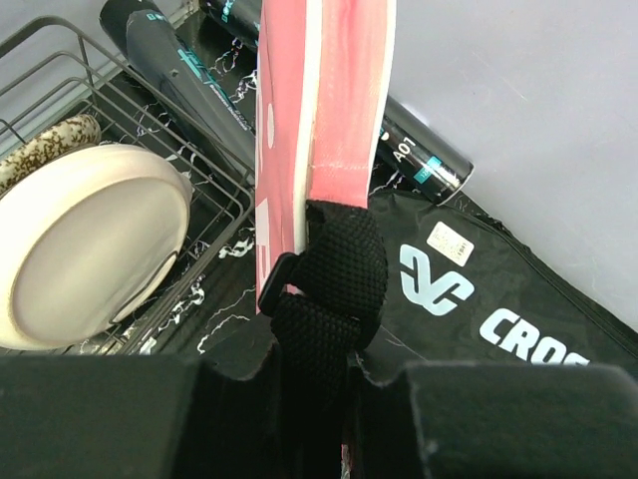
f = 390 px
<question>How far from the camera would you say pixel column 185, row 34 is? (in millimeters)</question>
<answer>about 495 millimeters</answer>
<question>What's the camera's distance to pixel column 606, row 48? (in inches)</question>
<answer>about 12.3 inches</answer>
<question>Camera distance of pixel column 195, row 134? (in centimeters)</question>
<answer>about 42.5 centimeters</answer>
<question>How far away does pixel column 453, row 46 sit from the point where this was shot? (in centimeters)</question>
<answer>about 38.7 centimeters</answer>
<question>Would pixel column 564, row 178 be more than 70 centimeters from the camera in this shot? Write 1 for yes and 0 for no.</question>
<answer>0</answer>
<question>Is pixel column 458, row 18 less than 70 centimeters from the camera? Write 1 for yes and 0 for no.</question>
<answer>1</answer>
